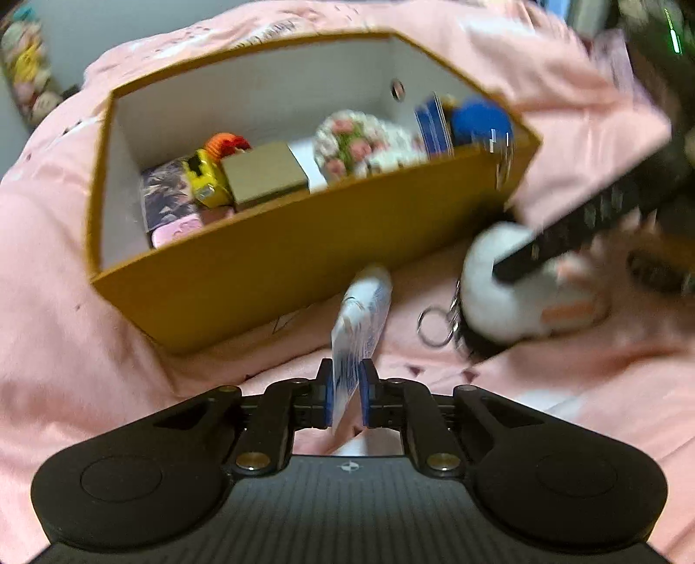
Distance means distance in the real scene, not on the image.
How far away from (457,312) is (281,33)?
71.5cm

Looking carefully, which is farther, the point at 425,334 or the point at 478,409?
the point at 425,334

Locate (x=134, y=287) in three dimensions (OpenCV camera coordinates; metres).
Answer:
(-0.119, 0.000, 0.152)

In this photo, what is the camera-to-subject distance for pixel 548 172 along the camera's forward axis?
25.9cm

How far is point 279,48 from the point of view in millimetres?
265

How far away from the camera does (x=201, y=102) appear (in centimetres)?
27.6

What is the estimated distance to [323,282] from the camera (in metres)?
0.244

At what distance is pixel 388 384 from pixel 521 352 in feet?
0.531

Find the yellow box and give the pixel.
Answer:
[282, 269]

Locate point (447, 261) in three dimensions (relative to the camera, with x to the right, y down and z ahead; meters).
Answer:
(0.091, -0.025, 0.289)

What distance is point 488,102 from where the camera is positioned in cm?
23.6

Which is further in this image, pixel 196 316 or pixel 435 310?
pixel 435 310

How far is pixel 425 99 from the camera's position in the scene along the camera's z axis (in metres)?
0.307

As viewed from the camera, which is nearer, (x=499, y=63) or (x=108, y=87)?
(x=499, y=63)

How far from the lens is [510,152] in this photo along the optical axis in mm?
204

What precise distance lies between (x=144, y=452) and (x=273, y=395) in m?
0.044

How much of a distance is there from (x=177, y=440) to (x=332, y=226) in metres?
0.156

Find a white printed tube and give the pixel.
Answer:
[363, 313]

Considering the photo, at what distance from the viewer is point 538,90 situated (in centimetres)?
26.6
